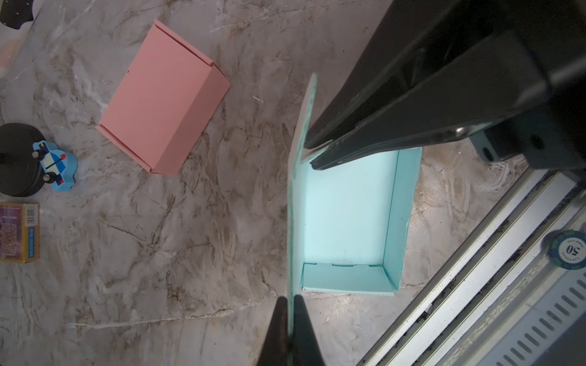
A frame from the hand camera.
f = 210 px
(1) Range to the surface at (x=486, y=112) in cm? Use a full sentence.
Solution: The depth of the surface at (x=486, y=112) is 5.9 centimeters.
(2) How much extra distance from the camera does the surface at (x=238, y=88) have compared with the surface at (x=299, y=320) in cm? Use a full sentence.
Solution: Along the optical axis, the surface at (x=238, y=88) lies beyond the surface at (x=299, y=320) by 21.0 centimeters.
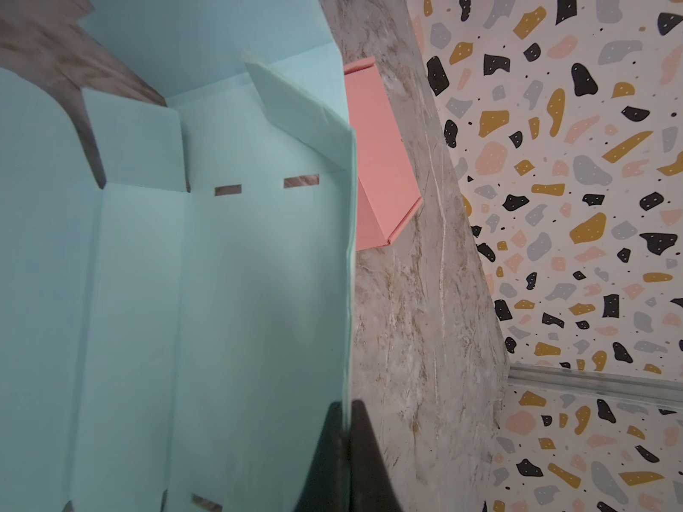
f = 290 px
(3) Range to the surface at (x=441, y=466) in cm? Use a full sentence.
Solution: The depth of the surface at (x=441, y=466) is 39.1 centimeters.
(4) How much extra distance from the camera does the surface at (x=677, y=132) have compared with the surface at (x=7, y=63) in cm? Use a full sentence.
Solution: Along the optical axis, the surface at (x=677, y=132) lies beyond the surface at (x=7, y=63) by 26.3 centimeters.
